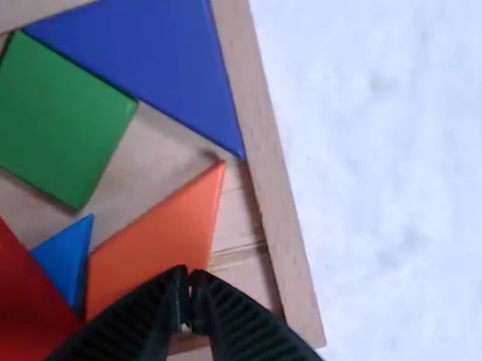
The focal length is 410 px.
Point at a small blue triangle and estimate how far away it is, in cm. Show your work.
Location: (66, 257)
Edges: (34, 258), (86, 264)
Apparent span = √((86 - 34)² + (264 - 258)²) = 52 px
Real span ≈ 1.6 cm
Depth = focal length × real span / apparent span = 410 × 1.6 / 52 = 12.6 cm
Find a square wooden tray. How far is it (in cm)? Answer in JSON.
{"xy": [271, 196], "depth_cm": 12.1}
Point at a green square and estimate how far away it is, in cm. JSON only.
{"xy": [53, 120], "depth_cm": 11.5}
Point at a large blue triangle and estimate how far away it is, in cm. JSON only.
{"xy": [148, 64], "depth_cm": 11.1}
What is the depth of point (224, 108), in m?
0.113
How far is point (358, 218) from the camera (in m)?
0.128
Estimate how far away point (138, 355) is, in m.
0.092
